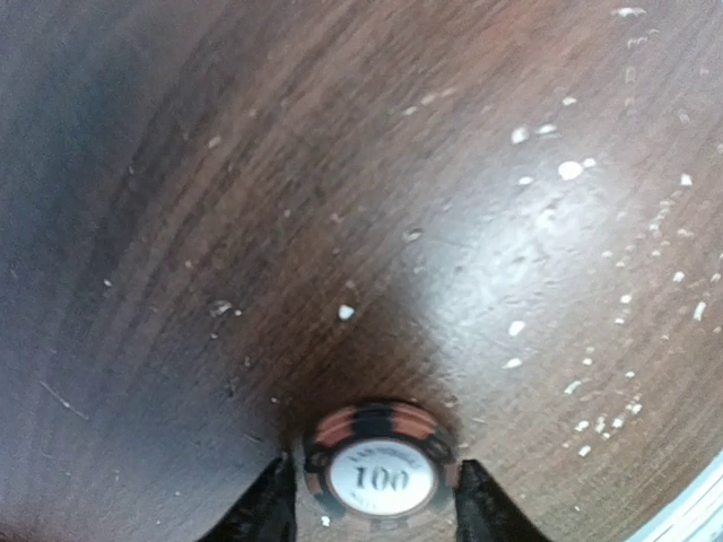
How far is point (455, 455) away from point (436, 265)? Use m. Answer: About 0.050 meters.
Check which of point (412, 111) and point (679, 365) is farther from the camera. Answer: Point (679, 365).
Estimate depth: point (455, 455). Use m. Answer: About 0.091 meters.
